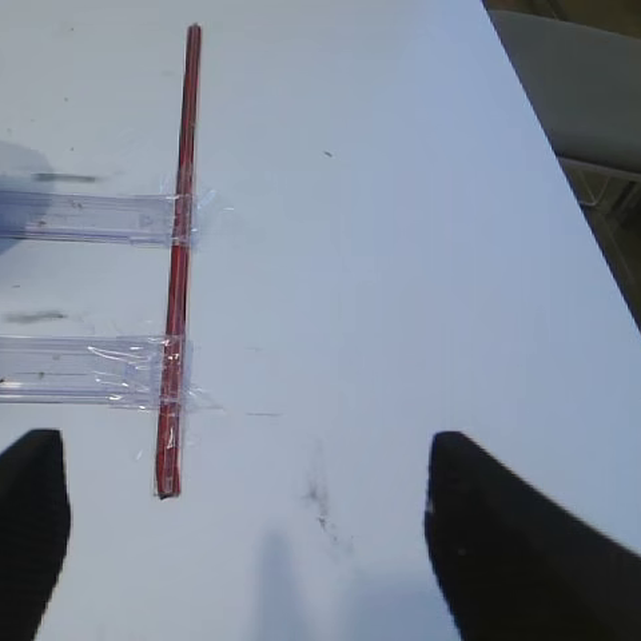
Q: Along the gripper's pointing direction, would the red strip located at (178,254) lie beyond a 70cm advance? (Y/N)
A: N.
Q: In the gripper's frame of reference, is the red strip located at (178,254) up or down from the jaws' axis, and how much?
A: 4.3cm down.
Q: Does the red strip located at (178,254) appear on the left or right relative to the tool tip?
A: Left.
